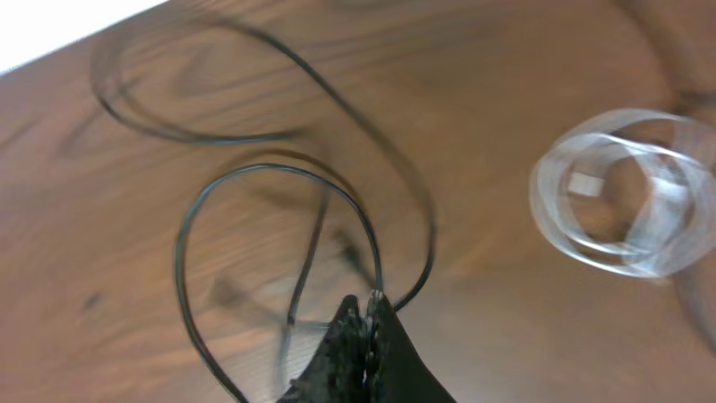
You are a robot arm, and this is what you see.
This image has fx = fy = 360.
[request] Estimate depth: point (x=433, y=234). I need it in mm.
[reply] The estimated depth of point (x=433, y=234) from the camera is 318 mm.
[request] I'd like to know the distance between point (x=433, y=234) and point (x=147, y=254). I need it in mm.
[reply] The estimated distance from point (x=147, y=254) to point (x=433, y=234) is 271 mm.
[request] How far is point (x=272, y=180) beyond point (x=359, y=344) as seen from the camera, in mm?
[reply] The difference in camera distance, point (x=272, y=180) minus point (x=359, y=344), is 269 mm.
